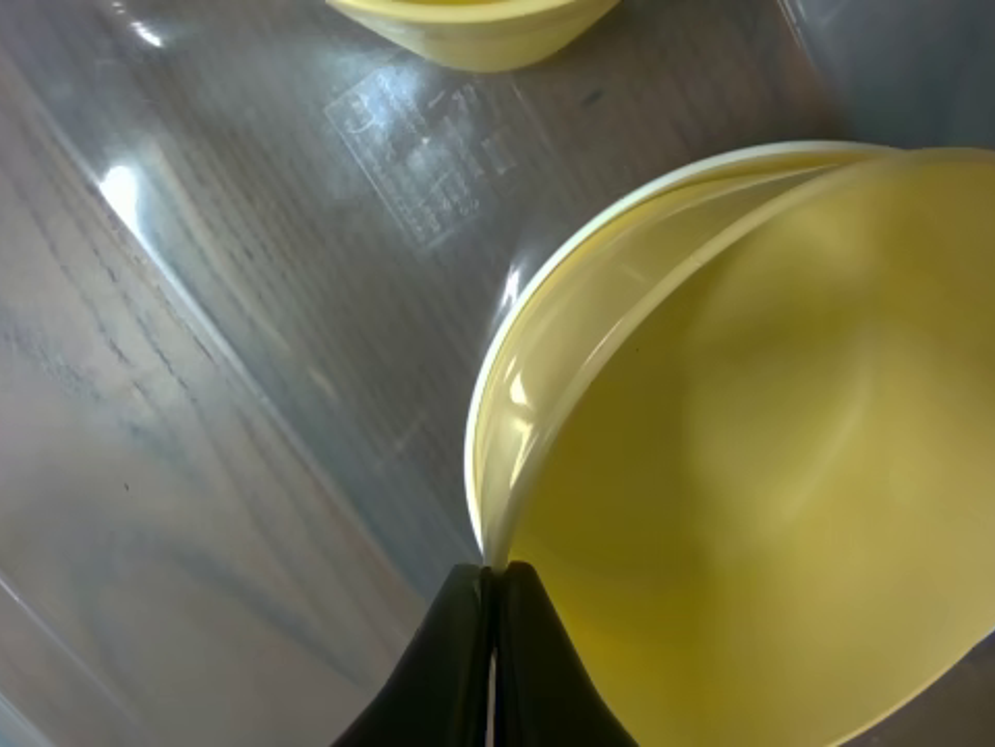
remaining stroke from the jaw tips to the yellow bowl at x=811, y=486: 6.7 cm
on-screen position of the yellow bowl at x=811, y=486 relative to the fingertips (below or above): above
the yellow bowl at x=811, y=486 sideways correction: right 8.0 cm
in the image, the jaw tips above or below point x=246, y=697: above
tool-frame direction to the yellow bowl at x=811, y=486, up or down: down
